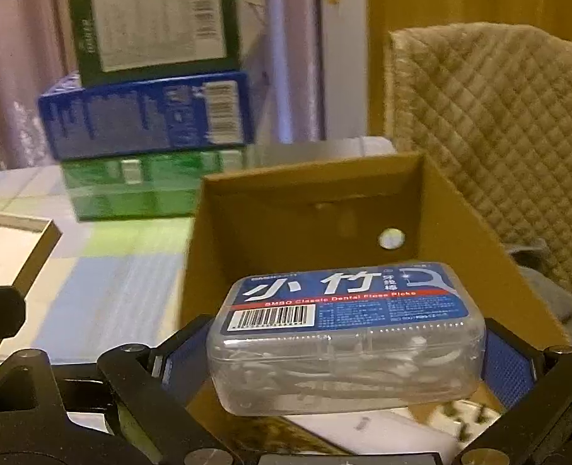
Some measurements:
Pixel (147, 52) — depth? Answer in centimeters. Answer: 49.2 cm
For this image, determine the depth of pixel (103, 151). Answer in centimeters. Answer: 56.1 cm
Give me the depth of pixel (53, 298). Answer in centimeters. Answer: 49.7 cm
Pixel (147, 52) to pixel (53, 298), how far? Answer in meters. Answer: 0.298 m
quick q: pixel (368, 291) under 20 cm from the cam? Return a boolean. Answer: true
